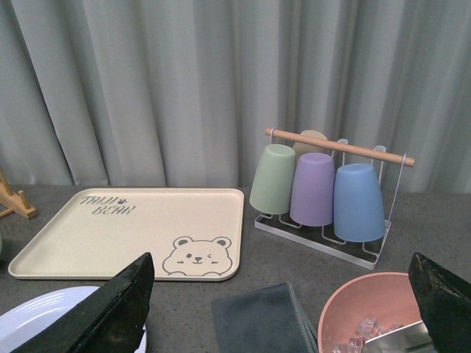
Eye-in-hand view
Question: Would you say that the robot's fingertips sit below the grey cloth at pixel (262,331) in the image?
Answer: no

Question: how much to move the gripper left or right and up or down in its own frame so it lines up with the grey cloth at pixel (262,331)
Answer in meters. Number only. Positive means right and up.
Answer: 0.007, -0.287

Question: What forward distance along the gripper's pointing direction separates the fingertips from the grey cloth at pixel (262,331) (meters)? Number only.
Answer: 0.178

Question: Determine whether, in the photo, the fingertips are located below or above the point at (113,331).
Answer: above

